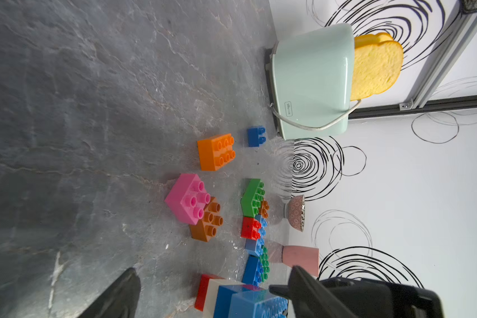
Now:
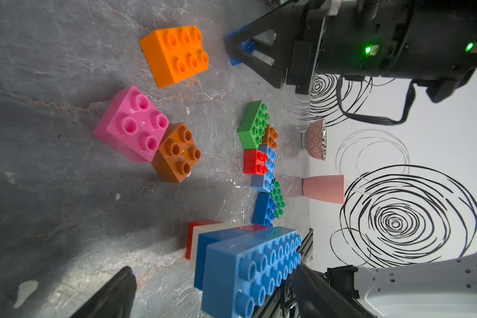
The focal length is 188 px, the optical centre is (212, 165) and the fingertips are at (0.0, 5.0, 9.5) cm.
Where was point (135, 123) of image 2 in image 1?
[195, 200]
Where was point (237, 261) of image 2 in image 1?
[254, 309]
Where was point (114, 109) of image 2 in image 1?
[184, 189]
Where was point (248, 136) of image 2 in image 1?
[248, 206]
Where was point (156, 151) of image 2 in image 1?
[200, 218]
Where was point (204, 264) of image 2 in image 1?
[227, 311]
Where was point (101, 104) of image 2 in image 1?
[171, 181]
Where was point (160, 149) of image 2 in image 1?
[202, 216]
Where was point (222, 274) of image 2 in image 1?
out of view
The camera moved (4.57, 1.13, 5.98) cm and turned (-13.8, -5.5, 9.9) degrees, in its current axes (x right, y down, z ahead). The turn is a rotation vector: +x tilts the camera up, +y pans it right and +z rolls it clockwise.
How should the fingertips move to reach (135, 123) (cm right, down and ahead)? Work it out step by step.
In image 1: (195, 200)
Lens distortion: small
Without the rotation = (195, 200) rotated by (13.8, 5.5, -9.9) degrees = (215, 155)
Disparity in x = 215 - 135 = 80 px
Pixels from centre = 215 - 212 = 3 px
Depth = (focal length · move right - pixels from centre · move ahead) / disparity = (188 · 4.57 - 3 · 5.98) / 80 = (859.16 - 17.94) / 80 = 841.22 / 80 = 10.5 cm
Right of the camera = (x - centre x) · depth / focal length = (135 - 212) · 10.5 / 188 = -4.3 cm
Down from the camera = (y - centre y) · depth / focal length = (123 - 165) · 10.5 / 188 = -2.3 cm
From the fingertips = (right, down, depth) - fingertips = (-4.3, -2.3, 10.5) - (0.0, 5.0, 9.5) = (-4.3, -7.3, 1.0) cm
Between the fingers? no
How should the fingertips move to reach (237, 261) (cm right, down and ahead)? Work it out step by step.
In image 1: (254, 309)
Lens distortion: small
Without the rotation = (254, 309) rotated by (13.8, 5.5, -9.9) degrees = (285, 241)
Disparity in x = 285 - 237 = 48 px
Pixels from centre = 285 - 212 = 73 px
Depth = (focal length · move right - pixels from centre · move ahead) / disparity = (188 · 4.57 - 73 · 5.98) / 48 = (859.16 - 436.54) / 48 = 422.62 / 48 = 8.8 cm
Right of the camera ≈ 1.1 cm
Down from the camera ≈ 4.2 cm
From the fingertips = (right, down, depth) - fingertips = (1.1, 4.2, 8.8) - (0.0, 5.0, 9.5) = (1.1, -0.8, -0.7) cm
Between the fingers? maybe
